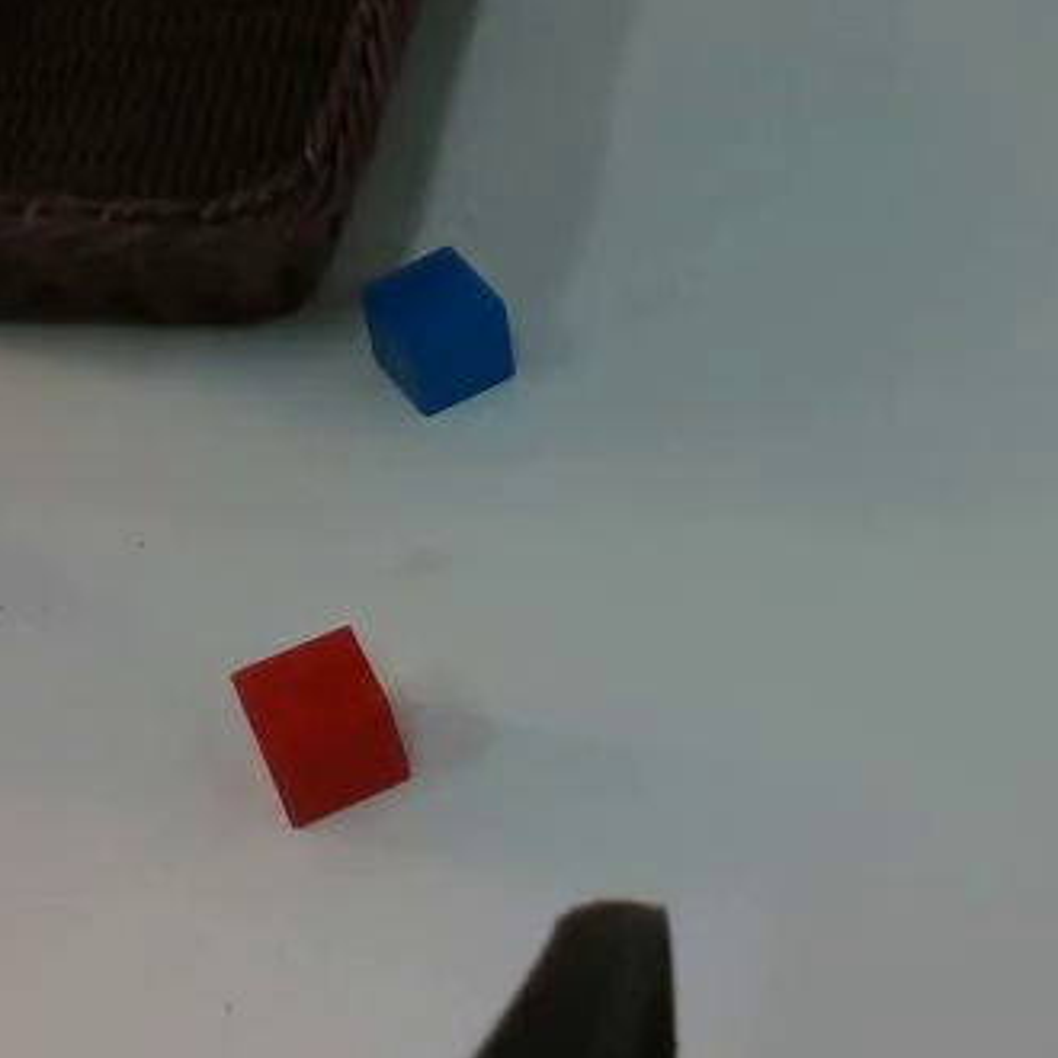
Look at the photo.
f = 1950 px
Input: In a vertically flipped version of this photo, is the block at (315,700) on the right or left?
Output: Left.
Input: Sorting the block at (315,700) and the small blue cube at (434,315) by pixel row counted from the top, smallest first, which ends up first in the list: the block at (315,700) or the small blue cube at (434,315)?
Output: The small blue cube.
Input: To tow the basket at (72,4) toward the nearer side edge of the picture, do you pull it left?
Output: Yes.
